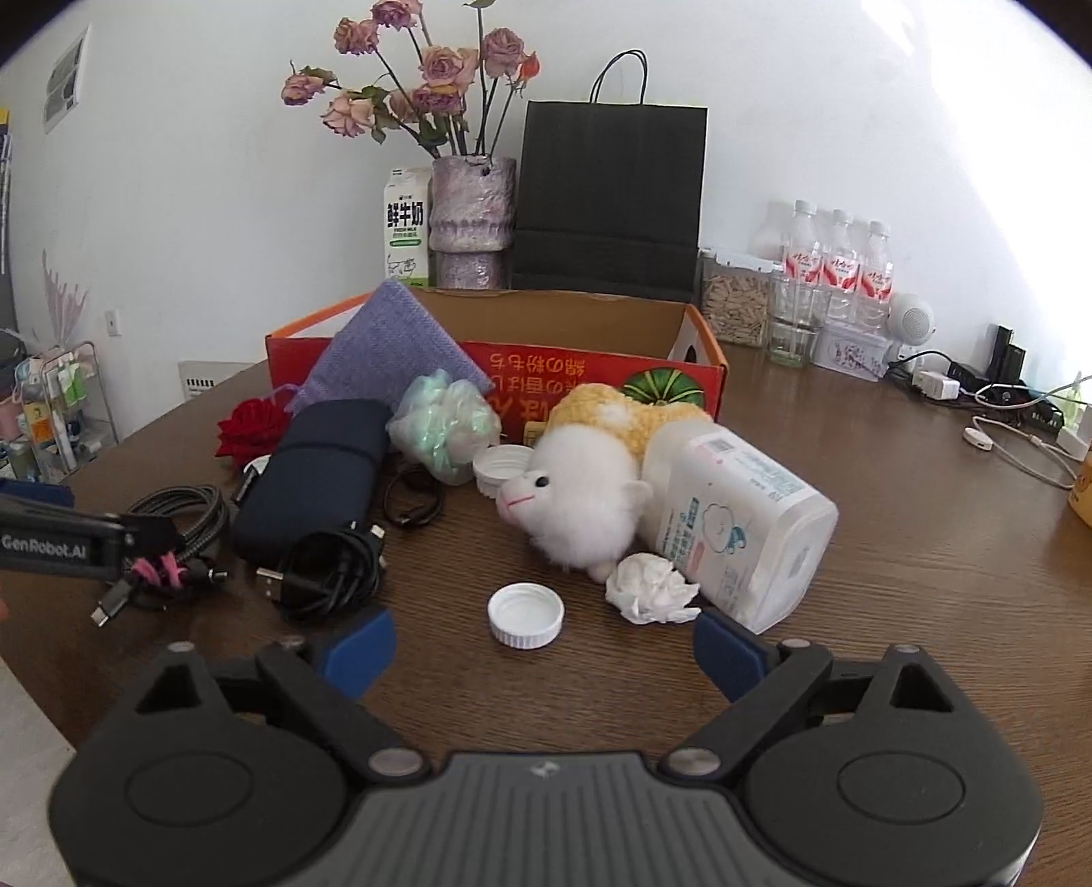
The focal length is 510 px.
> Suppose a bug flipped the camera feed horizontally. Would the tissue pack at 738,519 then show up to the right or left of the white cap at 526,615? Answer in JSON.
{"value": "left"}
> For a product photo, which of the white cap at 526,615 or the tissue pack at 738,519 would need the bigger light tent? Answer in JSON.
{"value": "the tissue pack"}
